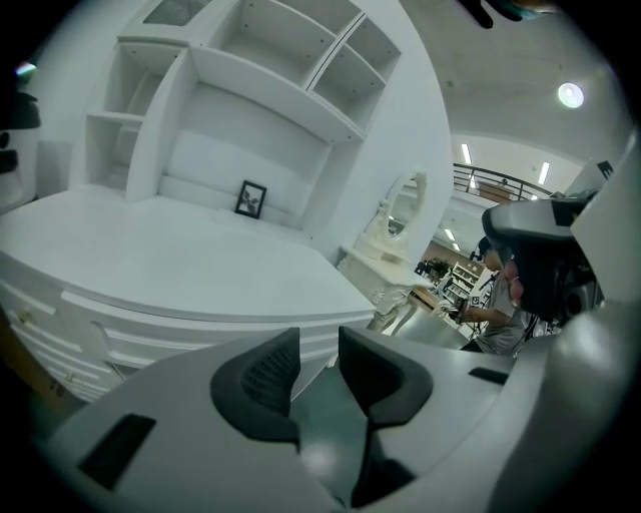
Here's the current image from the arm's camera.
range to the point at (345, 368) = 0.094 m.
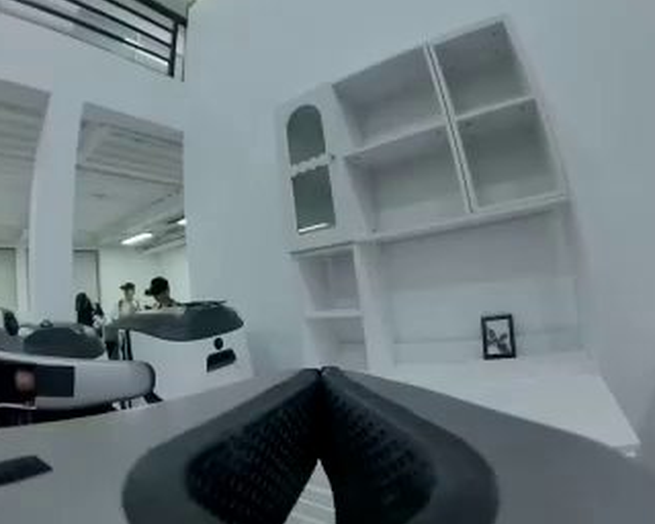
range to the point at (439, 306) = 1.227 m.
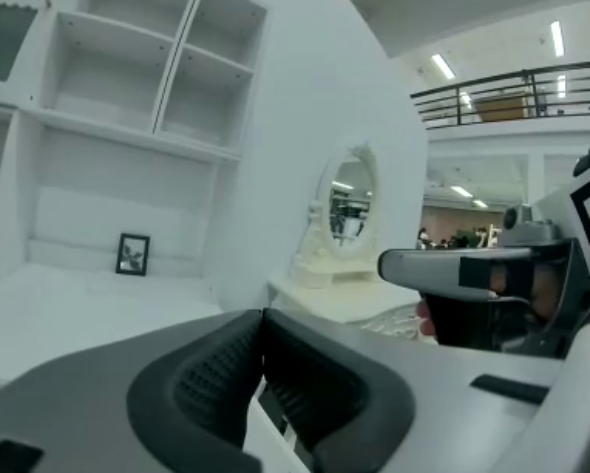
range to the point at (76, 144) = 0.599 m.
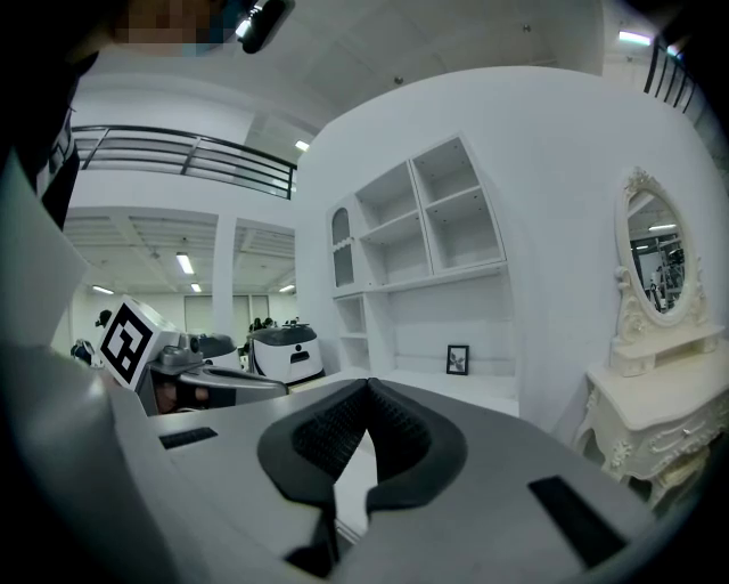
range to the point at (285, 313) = 5.120 m.
